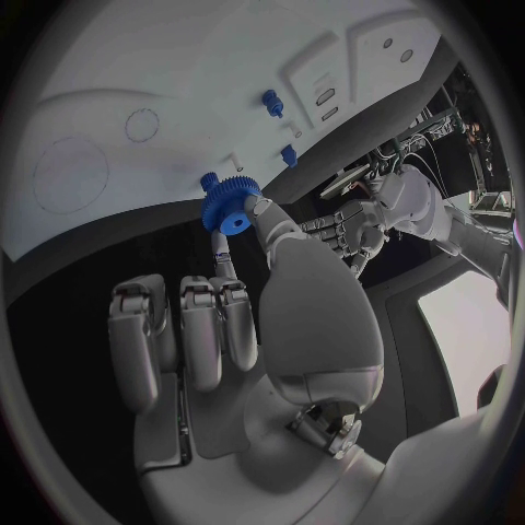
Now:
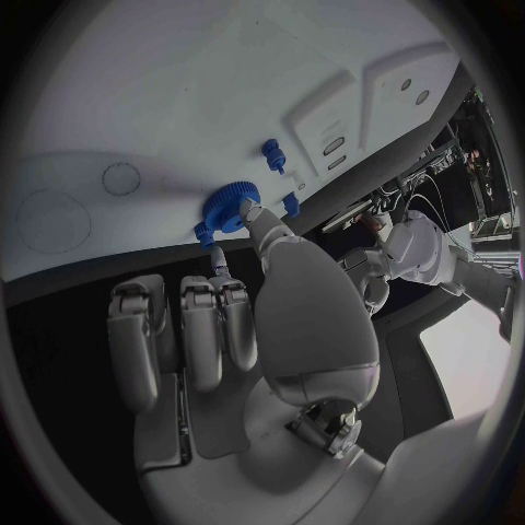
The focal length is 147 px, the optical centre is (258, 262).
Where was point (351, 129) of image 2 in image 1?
[341, 82]
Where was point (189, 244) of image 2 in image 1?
[197, 200]
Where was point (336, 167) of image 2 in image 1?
[330, 119]
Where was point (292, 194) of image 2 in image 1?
[290, 146]
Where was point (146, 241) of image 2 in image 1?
[157, 194]
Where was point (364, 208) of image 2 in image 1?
[362, 173]
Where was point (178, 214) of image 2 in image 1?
[188, 164]
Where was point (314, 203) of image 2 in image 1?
[311, 160]
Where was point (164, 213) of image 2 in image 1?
[176, 162]
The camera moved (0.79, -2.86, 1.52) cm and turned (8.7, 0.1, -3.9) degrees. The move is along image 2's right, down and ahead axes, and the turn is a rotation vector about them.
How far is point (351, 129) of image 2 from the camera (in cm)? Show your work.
Match in image 1: (341, 82)
Lens distortion: too large to triangulate
Estimated depth ≈ 9.9 cm
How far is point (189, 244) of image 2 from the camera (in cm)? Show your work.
Match in image 1: (197, 200)
Lens distortion: too large to triangulate
Estimated depth ≈ 19.1 cm
